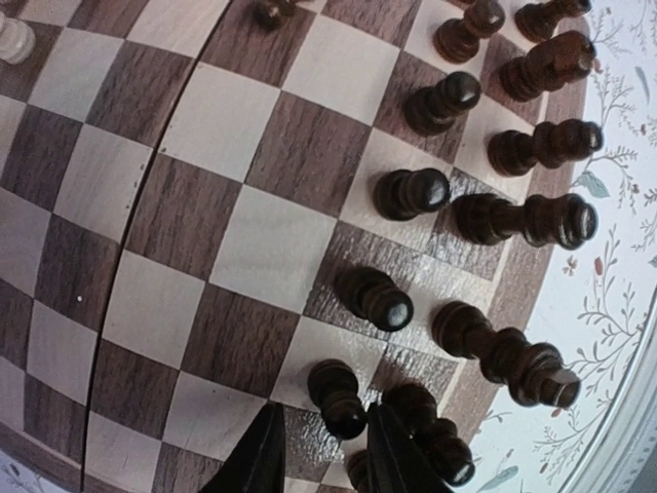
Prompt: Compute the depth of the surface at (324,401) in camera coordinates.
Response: 89 mm

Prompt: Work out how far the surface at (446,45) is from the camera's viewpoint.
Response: 101 mm

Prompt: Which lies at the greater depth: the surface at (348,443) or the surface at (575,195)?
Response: the surface at (348,443)

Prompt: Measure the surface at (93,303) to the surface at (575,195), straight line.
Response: 137 mm

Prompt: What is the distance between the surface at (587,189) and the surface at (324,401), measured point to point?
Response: 165 mm

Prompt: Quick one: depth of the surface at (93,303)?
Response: 93 mm

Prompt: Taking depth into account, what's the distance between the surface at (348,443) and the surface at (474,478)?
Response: 101 mm

